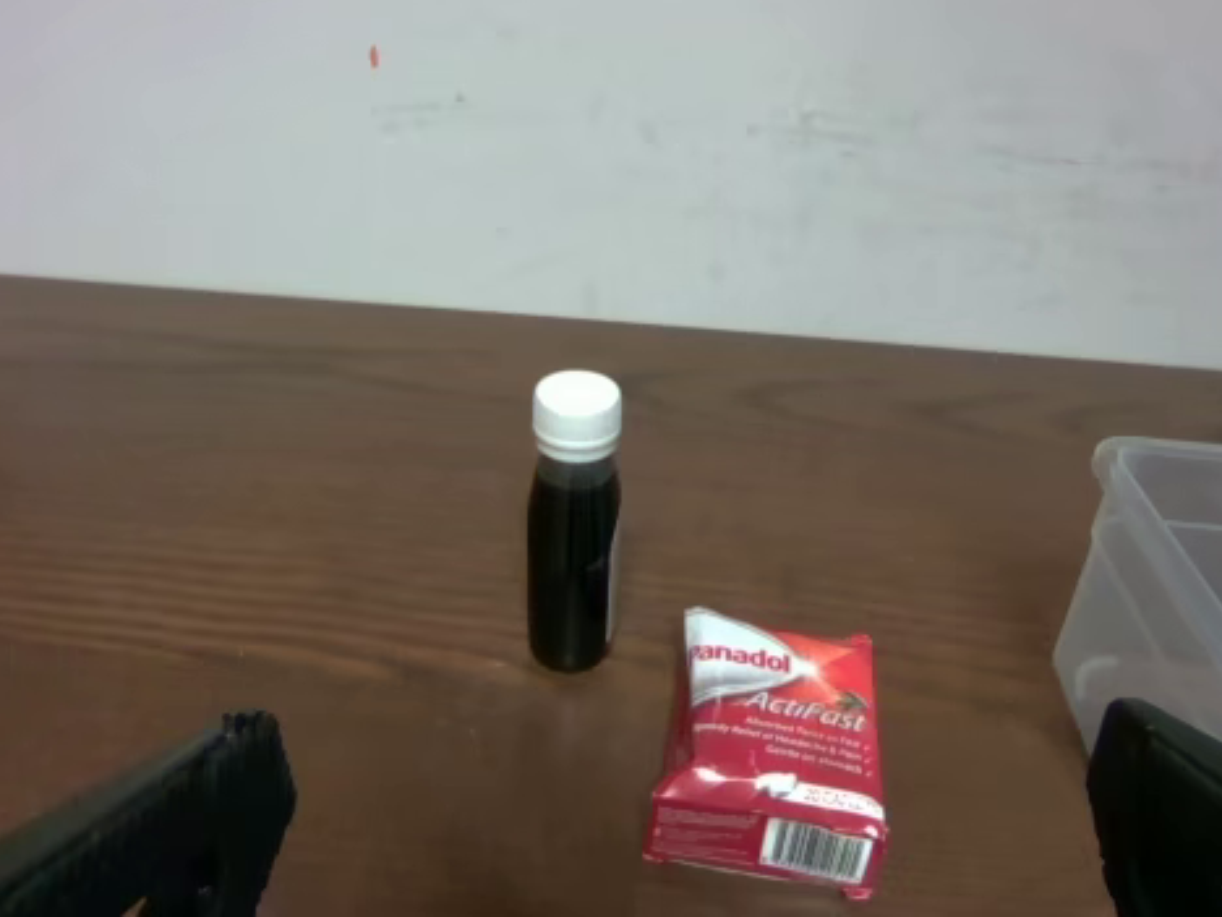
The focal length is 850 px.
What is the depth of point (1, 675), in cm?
30.3
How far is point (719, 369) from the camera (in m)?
0.559
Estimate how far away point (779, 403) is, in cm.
52.6
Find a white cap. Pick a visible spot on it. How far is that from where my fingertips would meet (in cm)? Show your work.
Where the fingertips would meet: at (661, 749), depth: about 9.5 cm
White cap: at (578, 395), depth: about 28.1 cm
Forward = object depth - fingertip depth = 28.1 - 9.5 = 18.6 cm
Right of the fingertips: about -2.9 cm
Down from the fingertips: about -5.1 cm
Total distance = sqrt(forward^2 + right^2 + down^2) = sqrt(18.6^2 + (-2.9)^2 + (-5.1)^2) = 19.5 cm
